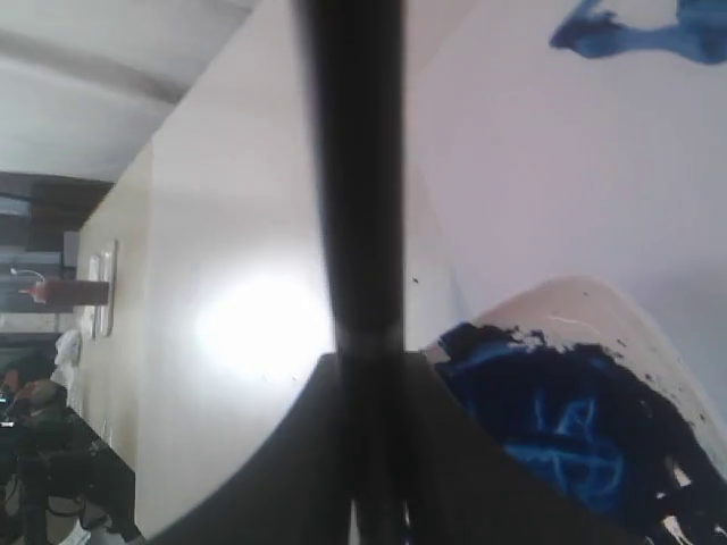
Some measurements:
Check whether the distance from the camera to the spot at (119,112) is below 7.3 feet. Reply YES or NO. YES
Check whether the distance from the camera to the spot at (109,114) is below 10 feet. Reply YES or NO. YES
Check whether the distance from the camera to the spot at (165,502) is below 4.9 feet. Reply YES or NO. YES
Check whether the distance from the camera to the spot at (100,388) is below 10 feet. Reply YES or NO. YES
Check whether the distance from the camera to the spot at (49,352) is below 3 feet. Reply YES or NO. NO
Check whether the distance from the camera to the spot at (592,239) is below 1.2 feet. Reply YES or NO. YES
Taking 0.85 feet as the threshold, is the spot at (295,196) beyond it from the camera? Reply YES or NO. YES
